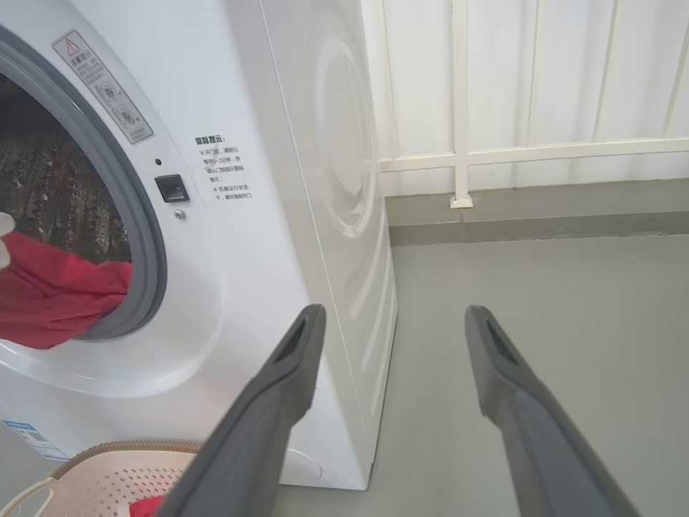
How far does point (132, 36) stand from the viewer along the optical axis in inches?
9.55

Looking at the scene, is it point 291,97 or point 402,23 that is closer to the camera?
point 291,97

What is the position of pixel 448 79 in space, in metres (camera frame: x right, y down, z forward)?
(0.321, -0.554, 1.104)

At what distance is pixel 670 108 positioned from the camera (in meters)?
0.916

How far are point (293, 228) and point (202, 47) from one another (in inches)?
5.18

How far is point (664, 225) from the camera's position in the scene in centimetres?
93.9

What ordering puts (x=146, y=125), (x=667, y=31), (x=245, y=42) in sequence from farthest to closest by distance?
(x=667, y=31) > (x=146, y=125) > (x=245, y=42)

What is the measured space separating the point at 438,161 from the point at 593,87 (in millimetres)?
502

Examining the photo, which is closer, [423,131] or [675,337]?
[675,337]

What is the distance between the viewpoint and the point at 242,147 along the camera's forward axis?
263 mm

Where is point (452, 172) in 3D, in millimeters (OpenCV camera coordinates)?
(382, -304, 1247)

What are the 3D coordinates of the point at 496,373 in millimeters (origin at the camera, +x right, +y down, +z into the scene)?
(35, 27, 77)

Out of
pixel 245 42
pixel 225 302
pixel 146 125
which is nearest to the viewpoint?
pixel 245 42

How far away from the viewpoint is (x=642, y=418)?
19.65 inches

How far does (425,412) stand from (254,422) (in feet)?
2.008

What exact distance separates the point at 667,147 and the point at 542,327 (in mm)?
768

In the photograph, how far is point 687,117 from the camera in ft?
3.202

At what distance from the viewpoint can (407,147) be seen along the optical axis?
1.234 m

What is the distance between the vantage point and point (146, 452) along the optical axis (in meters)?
0.498

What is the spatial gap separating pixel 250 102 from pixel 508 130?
1.113 meters

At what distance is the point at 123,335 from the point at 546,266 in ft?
3.155

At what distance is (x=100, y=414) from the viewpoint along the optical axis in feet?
1.660

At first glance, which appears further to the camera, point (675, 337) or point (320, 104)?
point (675, 337)
